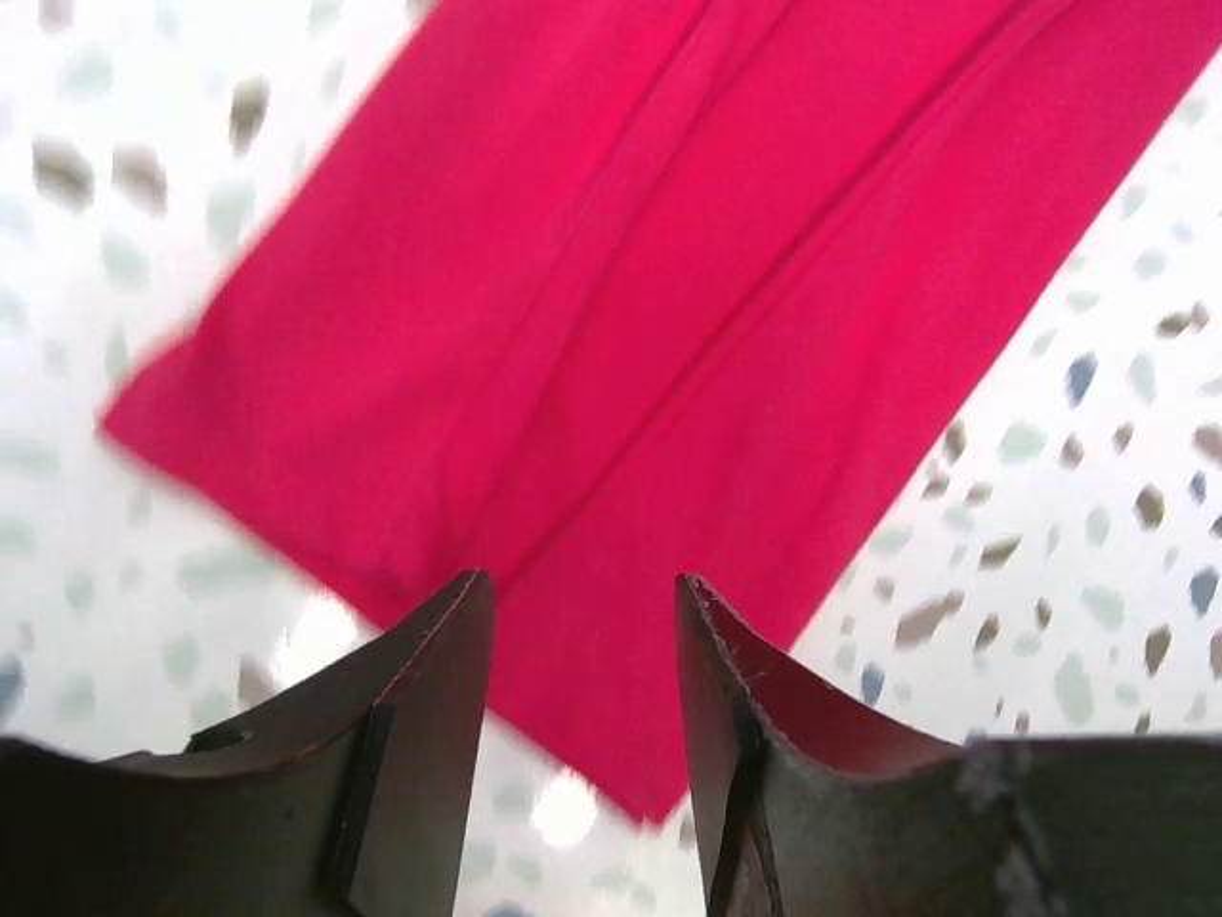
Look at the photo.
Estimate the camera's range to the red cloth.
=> 25.8cm
